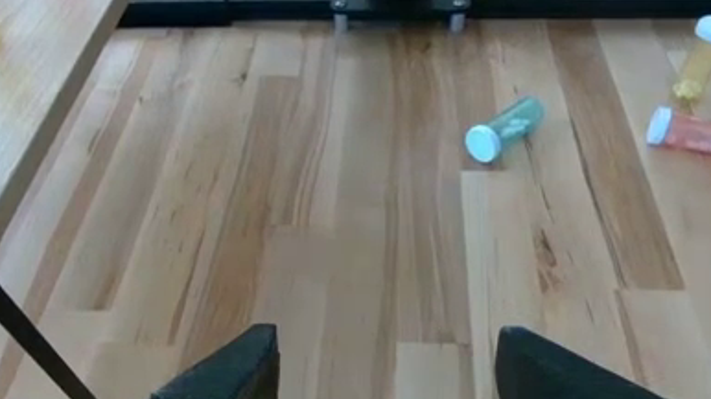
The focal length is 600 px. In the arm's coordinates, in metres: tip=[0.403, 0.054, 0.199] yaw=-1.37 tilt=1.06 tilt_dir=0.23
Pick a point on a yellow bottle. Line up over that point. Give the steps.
Yellow bottle: pixel (704, 57)
Where the gripper would land: below the image
Error right in the image ≈ 0.245 m
Error up in the image ≈ 0.332 m
Image right, in the arm's axes = (cos(yaw), sin(yaw)) = (cos(-1.37), sin(-1.37)) = (0.199, -0.980)
Image up, in the arm's axes = (-sin(yaw), cos(yaw)) = (0.980, 0.199)
Move = error right × image right + error up × image up = 0.245 × (0.199, -0.980) + 0.332 × (0.980, 0.199) = (0.374, -0.174) m
Goal = tip + move = (0.403, 0.054) + (0.374, -0.174) = (0.777, -0.120) m
Distance to move = √(0.374² + (-0.174)²) = 0.412 m
Lined up to begin with (within 0.02 m)? 0.412 ≥ 0.02, so no
